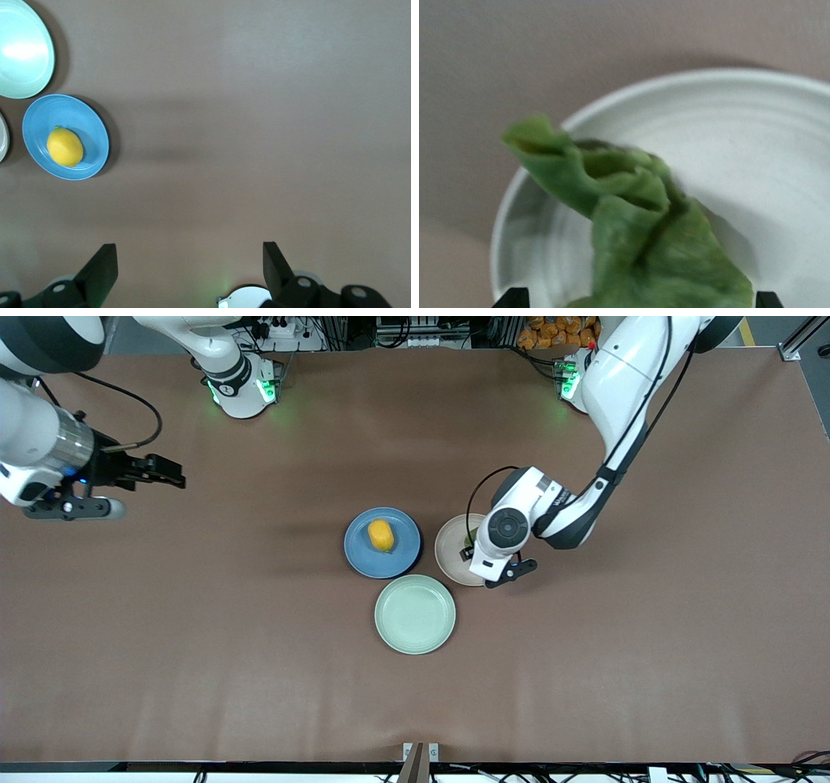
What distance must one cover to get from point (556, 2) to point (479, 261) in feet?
0.435

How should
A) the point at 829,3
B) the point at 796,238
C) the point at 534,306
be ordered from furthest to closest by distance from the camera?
the point at 534,306 → the point at 796,238 → the point at 829,3

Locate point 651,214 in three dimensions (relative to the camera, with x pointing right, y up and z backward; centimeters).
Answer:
(1.0, -2.2, -14.0)

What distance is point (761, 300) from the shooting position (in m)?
0.132

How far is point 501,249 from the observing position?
0.534 feet

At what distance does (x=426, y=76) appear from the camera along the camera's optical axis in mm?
175

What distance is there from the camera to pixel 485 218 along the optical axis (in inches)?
7.58

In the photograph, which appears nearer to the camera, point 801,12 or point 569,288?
point 801,12

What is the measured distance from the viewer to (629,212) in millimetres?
137

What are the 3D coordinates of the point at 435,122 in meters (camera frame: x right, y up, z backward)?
(-0.083, 0.014, -0.181)

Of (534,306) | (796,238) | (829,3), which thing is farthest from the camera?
(534,306)

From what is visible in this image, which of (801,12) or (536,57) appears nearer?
(801,12)

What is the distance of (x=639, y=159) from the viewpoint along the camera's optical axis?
0.147m

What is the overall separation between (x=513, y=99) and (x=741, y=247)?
11.4 centimetres

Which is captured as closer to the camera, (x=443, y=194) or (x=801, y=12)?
(x=801, y=12)

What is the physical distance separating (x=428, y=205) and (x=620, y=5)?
0.441 feet

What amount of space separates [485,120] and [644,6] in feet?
0.277

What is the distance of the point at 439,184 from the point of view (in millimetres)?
193

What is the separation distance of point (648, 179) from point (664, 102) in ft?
0.097

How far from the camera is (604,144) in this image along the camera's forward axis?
0.481 ft

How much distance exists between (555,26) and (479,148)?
66 mm

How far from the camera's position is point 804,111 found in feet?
0.406

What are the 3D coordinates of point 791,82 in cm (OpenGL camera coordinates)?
(5.3, 2.3, -11.7)
